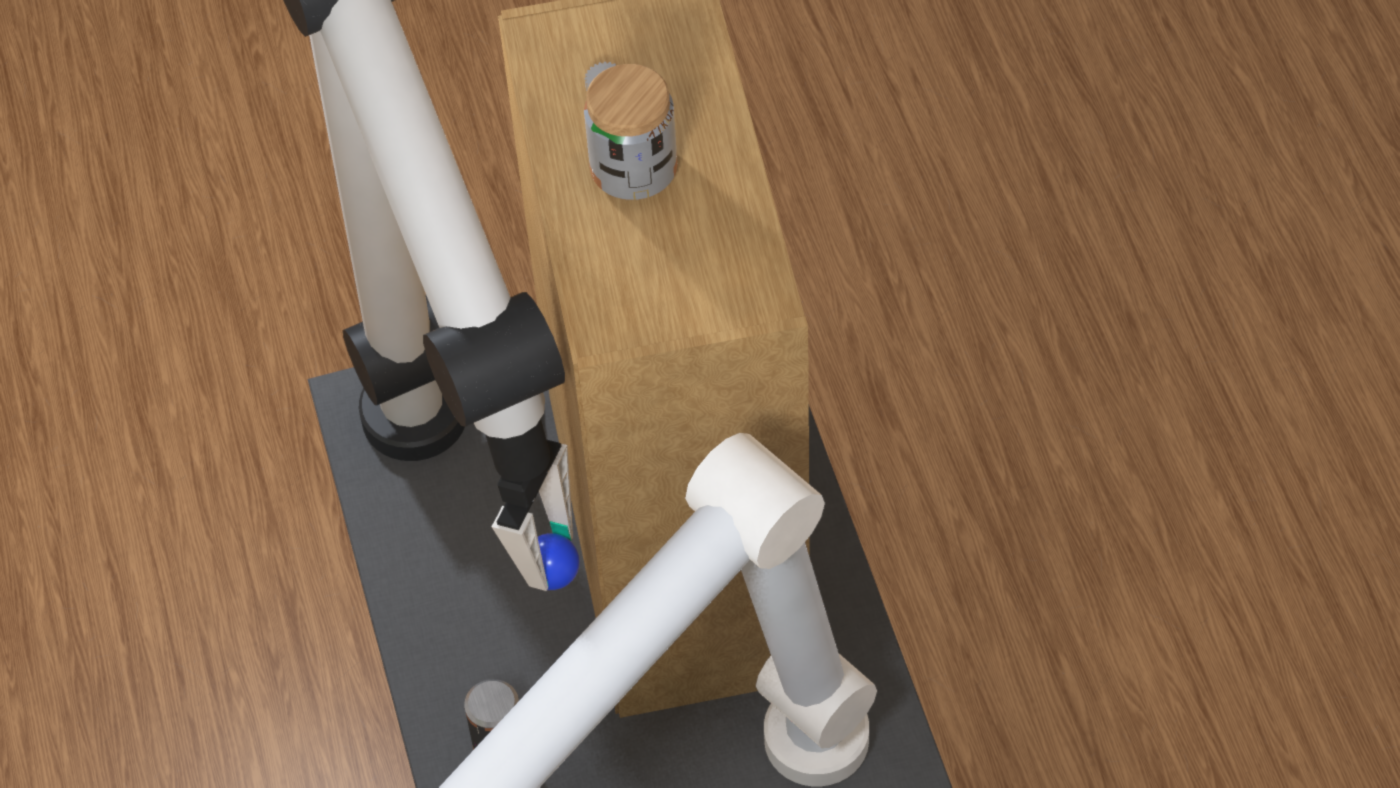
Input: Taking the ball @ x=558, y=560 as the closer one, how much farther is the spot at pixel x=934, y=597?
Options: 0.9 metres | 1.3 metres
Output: 1.3 metres
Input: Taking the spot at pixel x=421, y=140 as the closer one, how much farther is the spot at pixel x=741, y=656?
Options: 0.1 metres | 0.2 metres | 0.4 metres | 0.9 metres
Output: 0.4 metres
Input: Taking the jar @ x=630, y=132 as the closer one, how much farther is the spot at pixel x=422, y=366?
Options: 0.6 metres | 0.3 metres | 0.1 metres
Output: 0.6 metres
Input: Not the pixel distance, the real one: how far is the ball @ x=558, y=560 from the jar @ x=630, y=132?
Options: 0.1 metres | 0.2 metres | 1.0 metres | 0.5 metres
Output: 0.5 metres
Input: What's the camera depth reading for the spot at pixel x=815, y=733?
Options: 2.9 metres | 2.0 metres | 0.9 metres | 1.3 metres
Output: 2.9 metres
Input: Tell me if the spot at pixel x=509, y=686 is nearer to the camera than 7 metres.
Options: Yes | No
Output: Yes
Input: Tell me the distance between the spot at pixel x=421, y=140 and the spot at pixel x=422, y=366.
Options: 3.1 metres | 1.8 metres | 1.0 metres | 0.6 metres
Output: 0.6 metres
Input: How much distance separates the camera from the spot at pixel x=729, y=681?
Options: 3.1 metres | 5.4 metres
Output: 3.1 metres
